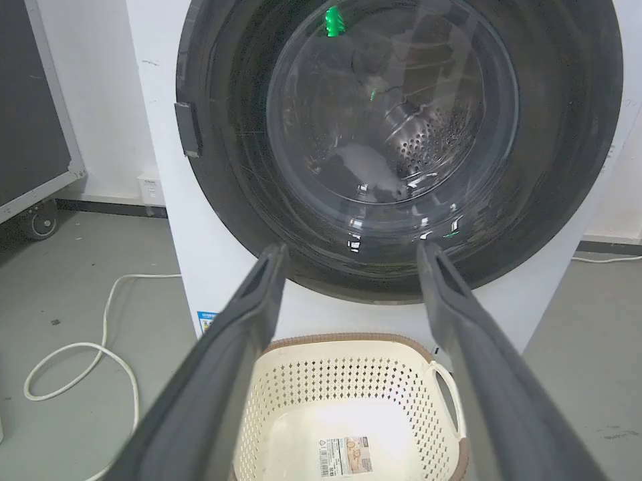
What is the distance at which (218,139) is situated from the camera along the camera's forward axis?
41.0cm

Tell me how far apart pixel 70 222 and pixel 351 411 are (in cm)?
114.7

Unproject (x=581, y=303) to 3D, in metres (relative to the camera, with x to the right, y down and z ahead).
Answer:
(0.719, 0.177, 0.822)

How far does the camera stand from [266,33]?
35.6cm

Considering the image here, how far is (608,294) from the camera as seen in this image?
845 mm

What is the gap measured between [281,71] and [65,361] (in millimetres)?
715

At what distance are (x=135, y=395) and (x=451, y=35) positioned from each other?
2.517 feet

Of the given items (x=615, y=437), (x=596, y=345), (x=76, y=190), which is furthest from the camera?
(x=76, y=190)

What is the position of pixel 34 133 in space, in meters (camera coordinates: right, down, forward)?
(-0.798, -0.298, 0.952)

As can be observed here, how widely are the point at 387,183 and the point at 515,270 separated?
24.4cm

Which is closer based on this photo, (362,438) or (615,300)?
(362,438)

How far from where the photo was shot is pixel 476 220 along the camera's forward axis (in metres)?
0.41

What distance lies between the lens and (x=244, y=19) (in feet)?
1.12

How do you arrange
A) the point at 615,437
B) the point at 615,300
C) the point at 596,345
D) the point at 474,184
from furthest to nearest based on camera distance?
the point at 615,300 > the point at 596,345 > the point at 615,437 > the point at 474,184

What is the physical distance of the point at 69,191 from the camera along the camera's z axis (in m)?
1.20

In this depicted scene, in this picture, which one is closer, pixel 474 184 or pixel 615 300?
pixel 474 184

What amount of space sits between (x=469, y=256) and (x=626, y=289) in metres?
0.84

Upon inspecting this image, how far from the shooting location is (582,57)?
288 mm

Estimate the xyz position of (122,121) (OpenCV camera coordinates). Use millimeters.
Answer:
(-606, -365, 1043)

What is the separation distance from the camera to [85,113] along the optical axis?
104.3cm

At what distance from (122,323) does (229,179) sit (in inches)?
21.79

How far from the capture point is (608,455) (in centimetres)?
50.1
